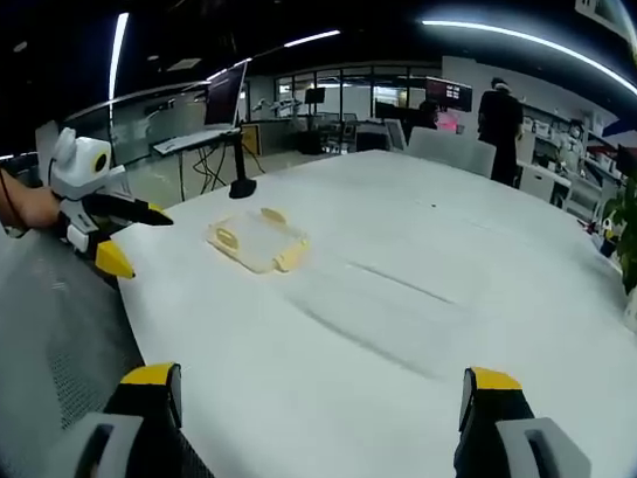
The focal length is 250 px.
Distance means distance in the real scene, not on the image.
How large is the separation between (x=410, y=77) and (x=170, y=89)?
15.817 feet

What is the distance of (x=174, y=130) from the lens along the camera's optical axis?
417.2 centimetres

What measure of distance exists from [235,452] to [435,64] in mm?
5035

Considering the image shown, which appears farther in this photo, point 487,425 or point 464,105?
point 464,105

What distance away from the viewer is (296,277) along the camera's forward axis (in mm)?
311

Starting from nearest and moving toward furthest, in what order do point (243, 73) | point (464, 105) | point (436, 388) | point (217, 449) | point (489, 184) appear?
1. point (217, 449)
2. point (436, 388)
3. point (243, 73)
4. point (489, 184)
5. point (464, 105)

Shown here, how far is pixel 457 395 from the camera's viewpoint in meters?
0.158

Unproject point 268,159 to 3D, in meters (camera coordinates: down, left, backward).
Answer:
(-1.349, 0.846, -3.960)

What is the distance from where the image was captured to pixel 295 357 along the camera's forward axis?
208 mm

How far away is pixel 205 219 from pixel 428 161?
0.931 meters

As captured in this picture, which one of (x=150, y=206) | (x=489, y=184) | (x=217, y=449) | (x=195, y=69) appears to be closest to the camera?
(x=217, y=449)

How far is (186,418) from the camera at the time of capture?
0.142 m

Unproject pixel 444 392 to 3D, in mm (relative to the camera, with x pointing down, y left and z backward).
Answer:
(133, -111, -164)

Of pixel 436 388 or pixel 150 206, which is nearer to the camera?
pixel 436 388

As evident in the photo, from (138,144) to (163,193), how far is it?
2374 millimetres

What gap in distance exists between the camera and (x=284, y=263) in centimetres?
32.4

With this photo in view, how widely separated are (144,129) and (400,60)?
522.6 cm

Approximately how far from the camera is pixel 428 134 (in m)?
1.018

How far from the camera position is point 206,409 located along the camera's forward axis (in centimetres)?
15.3

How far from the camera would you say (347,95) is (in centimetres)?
441.7

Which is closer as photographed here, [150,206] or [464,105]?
[150,206]

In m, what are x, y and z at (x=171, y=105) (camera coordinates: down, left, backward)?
(-2.854, 3.090, -3.960)

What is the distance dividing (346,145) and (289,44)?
228.7cm
